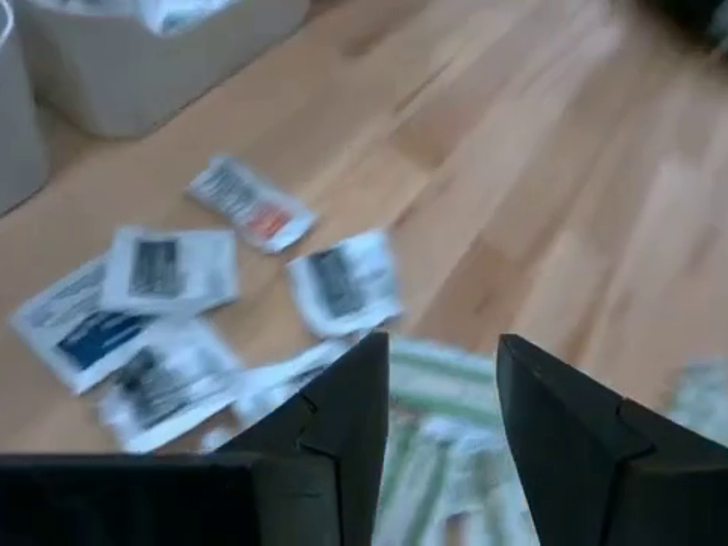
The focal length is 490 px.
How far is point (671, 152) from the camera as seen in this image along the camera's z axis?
38.2 centimetres

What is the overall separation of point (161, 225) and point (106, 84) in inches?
2.62

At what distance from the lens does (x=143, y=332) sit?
0.22 metres

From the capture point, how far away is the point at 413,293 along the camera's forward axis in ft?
0.87

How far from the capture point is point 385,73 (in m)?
0.34

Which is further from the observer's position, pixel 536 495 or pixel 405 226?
pixel 405 226

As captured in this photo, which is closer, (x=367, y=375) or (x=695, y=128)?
(x=367, y=375)

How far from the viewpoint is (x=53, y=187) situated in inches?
9.62

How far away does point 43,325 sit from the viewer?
0.21 metres

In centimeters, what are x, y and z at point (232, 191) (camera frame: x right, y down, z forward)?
(-6.8, -4.3, 26.5)

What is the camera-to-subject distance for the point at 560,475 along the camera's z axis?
7.1 cm

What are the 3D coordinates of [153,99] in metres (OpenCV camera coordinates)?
(-0.105, -0.088, 0.255)

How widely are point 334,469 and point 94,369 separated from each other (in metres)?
0.18

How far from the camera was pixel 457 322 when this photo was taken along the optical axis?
0.26 m

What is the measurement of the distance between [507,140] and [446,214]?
0.09 metres

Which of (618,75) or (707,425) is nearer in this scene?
(707,425)
